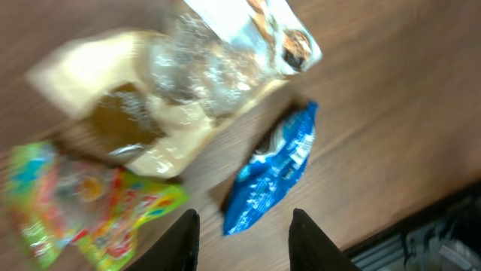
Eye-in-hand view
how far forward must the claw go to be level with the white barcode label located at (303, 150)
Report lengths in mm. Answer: Around 160 mm forward.
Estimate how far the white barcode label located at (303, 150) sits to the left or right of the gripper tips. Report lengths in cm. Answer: For the white barcode label located at (303, 150): 6.7 cm to the right.
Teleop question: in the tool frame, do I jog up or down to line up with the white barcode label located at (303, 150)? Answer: For pointing at the white barcode label located at (303, 150), the required vertical shift in the tool frame is down.
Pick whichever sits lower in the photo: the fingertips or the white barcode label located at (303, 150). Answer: In the photo, the fingertips appear lower than the white barcode label located at (303, 150).
